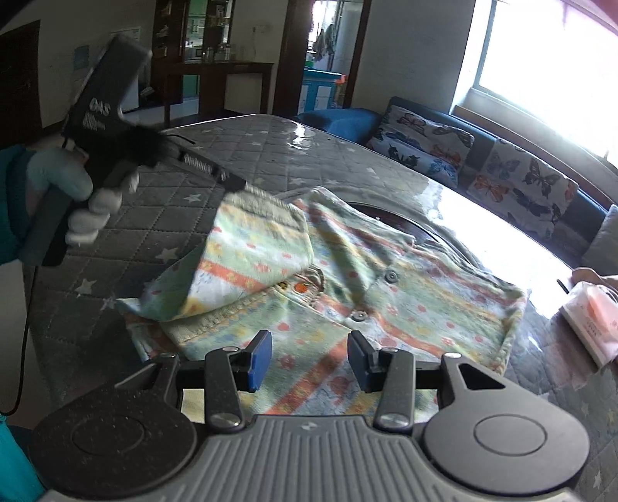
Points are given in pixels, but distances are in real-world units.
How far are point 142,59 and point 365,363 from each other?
250 mm

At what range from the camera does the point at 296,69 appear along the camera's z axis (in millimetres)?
2603

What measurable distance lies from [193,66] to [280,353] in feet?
10.763

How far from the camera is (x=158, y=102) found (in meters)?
4.119

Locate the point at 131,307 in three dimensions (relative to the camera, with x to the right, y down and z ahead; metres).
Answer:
(-0.145, 0.033, 0.199)

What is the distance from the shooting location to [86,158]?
0.542ft

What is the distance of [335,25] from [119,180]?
517.8 cm

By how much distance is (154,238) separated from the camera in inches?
12.19

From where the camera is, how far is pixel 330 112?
1598mm

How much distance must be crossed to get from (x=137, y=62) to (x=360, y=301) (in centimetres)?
29.7

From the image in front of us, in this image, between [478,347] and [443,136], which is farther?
[443,136]

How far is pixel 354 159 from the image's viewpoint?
60.4 centimetres

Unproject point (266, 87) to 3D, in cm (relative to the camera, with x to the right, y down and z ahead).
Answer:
(-48.6, -200.1, 271.9)

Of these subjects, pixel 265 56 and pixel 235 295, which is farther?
pixel 265 56

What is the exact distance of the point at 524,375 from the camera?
23.4cm

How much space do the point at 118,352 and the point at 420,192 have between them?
556 mm

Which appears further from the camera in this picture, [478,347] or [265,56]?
[265,56]

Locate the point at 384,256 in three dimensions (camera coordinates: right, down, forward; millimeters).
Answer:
(92, -14, 348)

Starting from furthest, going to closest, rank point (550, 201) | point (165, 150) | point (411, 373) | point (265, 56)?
point (265, 56) > point (550, 201) > point (165, 150) > point (411, 373)

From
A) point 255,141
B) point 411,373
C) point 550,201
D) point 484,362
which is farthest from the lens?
point 550,201

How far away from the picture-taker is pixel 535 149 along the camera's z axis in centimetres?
165.5

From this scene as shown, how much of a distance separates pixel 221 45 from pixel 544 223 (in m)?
3.746

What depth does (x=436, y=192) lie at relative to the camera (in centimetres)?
55.3
